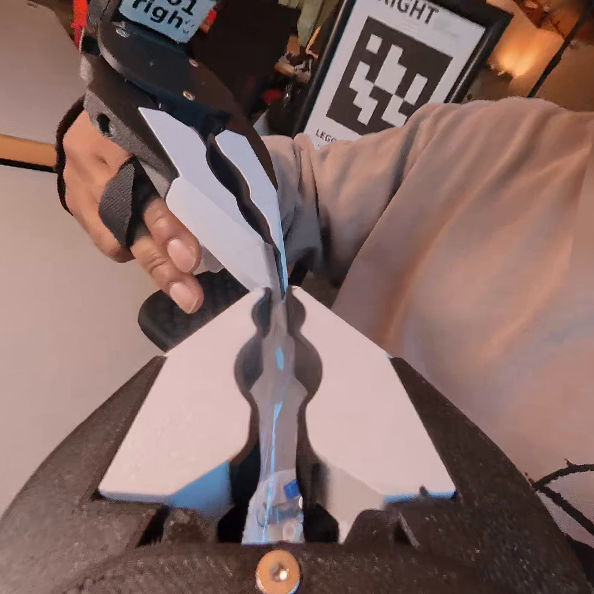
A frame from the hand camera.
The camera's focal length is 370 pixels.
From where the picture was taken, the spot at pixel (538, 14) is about 510.4 centimetres away.
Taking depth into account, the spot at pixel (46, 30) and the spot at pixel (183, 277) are 127.0 centimetres apart.
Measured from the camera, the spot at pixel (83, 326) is 33.2 centimetres away.
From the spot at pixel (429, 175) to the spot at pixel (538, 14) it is 653.5 centimetres.
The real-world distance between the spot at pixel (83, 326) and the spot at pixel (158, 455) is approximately 31.7 centimetres.
